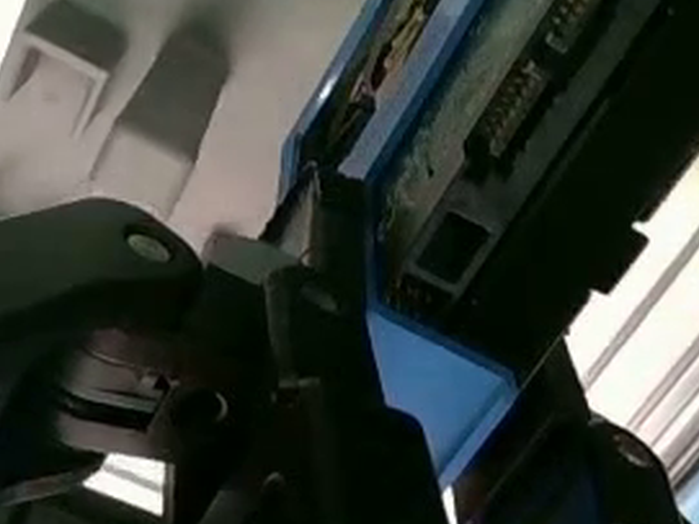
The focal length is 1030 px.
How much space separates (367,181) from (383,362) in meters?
0.038

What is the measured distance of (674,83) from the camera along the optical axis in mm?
118

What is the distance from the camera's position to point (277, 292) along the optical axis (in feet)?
0.368

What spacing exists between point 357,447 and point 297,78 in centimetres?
39.7

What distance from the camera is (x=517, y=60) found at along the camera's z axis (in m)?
0.126

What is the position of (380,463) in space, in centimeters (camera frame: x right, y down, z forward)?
(0.3, 1.7, 8.7)

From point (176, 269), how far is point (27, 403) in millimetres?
20

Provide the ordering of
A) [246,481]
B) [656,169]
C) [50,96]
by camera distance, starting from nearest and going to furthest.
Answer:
1. [246,481]
2. [656,169]
3. [50,96]

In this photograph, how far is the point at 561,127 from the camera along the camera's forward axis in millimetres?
123

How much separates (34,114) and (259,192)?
10.9 centimetres

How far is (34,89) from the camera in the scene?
1.553 feet

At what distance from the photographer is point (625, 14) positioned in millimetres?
118

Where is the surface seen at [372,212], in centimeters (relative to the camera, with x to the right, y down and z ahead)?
(0.3, -0.7, 14.7)

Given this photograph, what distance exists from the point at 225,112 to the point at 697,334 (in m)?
0.270

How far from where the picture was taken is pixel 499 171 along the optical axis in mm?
127

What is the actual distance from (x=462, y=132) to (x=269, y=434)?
5.3 cm

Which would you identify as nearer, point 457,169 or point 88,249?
point 88,249

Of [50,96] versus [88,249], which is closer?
[88,249]

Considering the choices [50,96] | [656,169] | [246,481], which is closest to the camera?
[246,481]

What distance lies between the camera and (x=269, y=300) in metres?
0.112

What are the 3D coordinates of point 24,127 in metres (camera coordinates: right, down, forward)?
(-0.151, -0.062, 0.481)

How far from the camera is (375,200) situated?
151 mm
